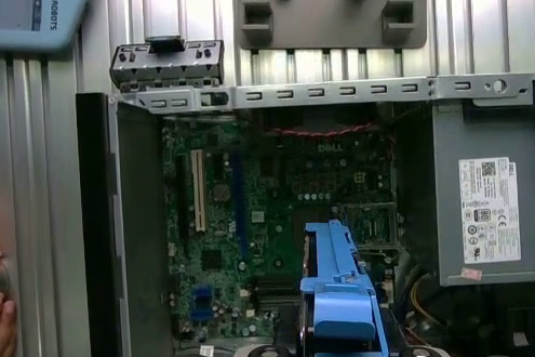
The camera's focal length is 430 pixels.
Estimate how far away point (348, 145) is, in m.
0.458
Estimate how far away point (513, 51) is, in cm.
47.6
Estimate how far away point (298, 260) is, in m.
0.460
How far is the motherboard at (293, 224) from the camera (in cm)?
46.0
